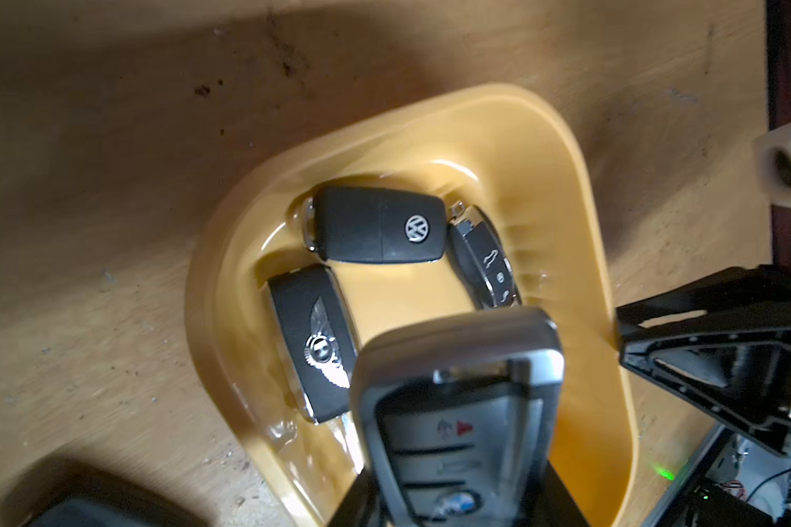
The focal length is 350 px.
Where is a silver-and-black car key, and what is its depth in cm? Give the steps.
Position in the image: (480, 261)
Edge pixels: (455, 266), (502, 247)
Apparent size = sqrt((502 - 455)**2 + (266 - 247)**2) = 51 px
Real size ~ 2.8 cm
Distance = focal length * real size / apparent size = 350 * 2.8 / 51 = 19.2 cm
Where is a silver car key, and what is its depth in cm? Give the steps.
Position in the image: (455, 385)
Edge pixels: (350, 404), (549, 441)
Apparent size = sqrt((549 - 350)**2 + (441 - 404)**2) = 202 px
Real size ~ 4.1 cm
Distance = focal length * real size / apparent size = 350 * 4.1 / 202 = 7.1 cm
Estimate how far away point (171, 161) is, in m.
0.136
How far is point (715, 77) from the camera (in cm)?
35.2
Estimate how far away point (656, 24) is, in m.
0.291
